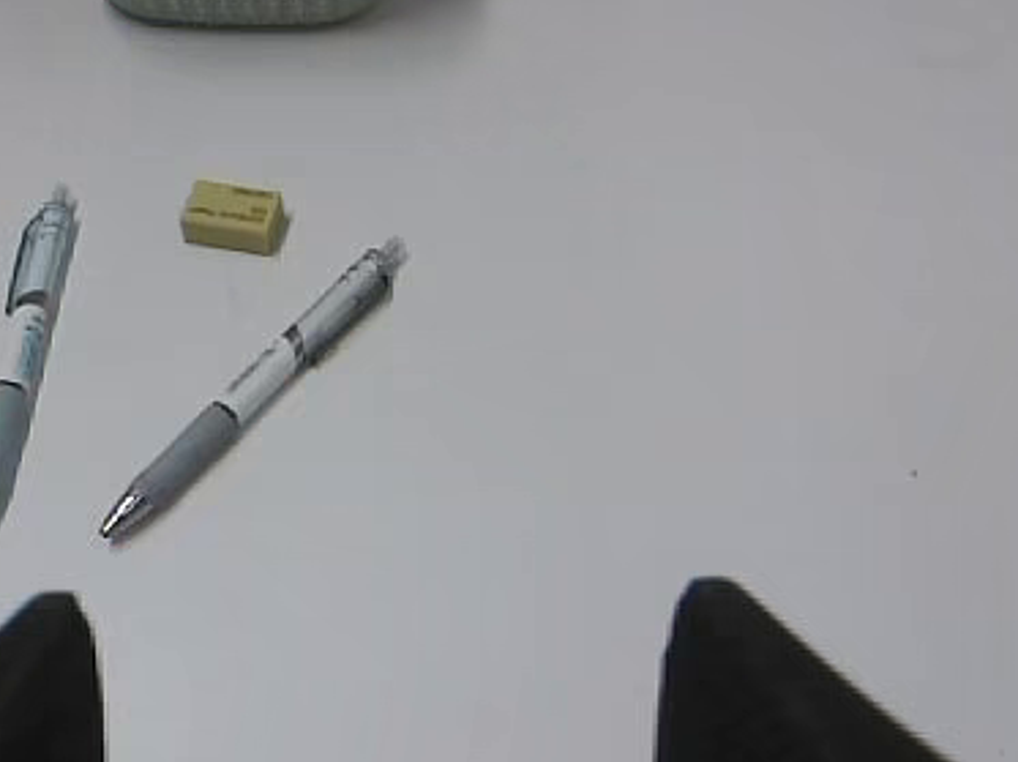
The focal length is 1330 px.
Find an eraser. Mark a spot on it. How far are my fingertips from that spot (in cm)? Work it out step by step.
Where the fingertips would meet: at (385, 690), depth ≈ 12.1 cm
Eraser: at (233, 217), depth ≈ 46.1 cm
Ahead = object depth - fingertip depth = 46.1 - 12.1 = 34.0 cm
Right of the fingertips ≈ -5.6 cm
Down from the fingertips ≈ -9.2 cm
Straight-line distance = sqrt(ahead^2 + right^2 + down^2) = sqrt(34.0^2 + (-5.6)^2 + (-9.2)^2) = 35.7 cm
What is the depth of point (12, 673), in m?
0.10
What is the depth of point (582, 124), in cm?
50.3
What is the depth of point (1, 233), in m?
0.47
